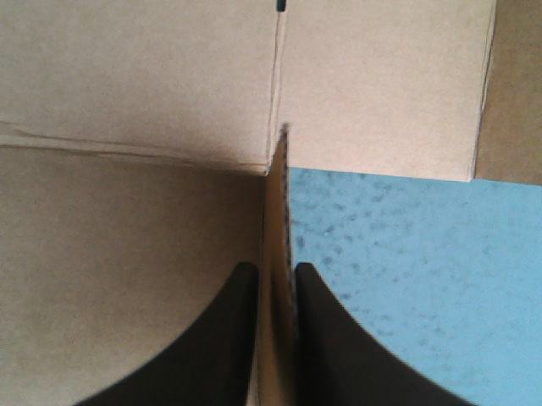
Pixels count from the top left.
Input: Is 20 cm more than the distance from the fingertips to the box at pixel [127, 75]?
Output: yes
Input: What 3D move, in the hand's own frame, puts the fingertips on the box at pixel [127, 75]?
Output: left by 5.4 cm, up by 5.6 cm and forward by 5.6 cm
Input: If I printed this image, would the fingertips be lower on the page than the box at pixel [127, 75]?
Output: yes
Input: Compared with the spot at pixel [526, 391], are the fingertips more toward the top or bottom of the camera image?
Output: top
